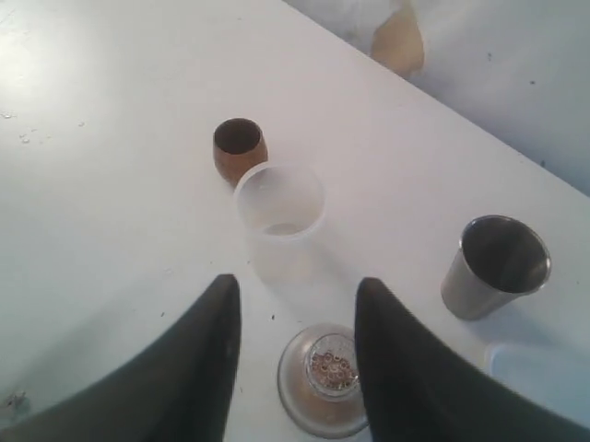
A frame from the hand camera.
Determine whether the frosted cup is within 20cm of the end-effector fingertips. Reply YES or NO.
NO

